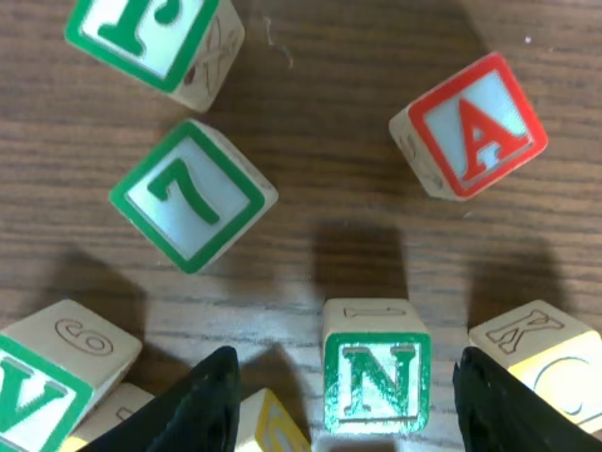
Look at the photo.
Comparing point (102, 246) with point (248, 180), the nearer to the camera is point (248, 180).
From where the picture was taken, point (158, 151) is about 10.7 centimetres away.
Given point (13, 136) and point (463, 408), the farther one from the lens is point (13, 136).
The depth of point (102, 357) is 12.7 centimetres.
